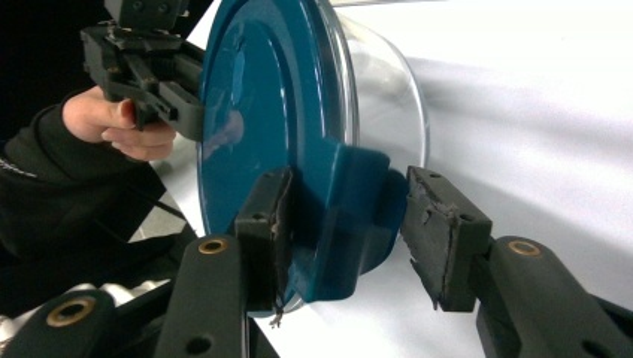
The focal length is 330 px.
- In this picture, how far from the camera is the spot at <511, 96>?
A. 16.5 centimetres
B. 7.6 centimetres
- A. 16.5 centimetres
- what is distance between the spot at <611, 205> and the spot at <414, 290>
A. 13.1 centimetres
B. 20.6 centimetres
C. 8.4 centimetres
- C. 8.4 centimetres
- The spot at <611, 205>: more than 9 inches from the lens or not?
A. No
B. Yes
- A. No
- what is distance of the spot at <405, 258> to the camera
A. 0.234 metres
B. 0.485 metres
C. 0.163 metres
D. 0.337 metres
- C. 0.163 metres
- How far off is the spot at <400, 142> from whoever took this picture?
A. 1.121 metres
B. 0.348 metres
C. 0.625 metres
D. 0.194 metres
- D. 0.194 metres
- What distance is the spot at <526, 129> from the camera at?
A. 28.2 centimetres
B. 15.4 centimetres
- B. 15.4 centimetres
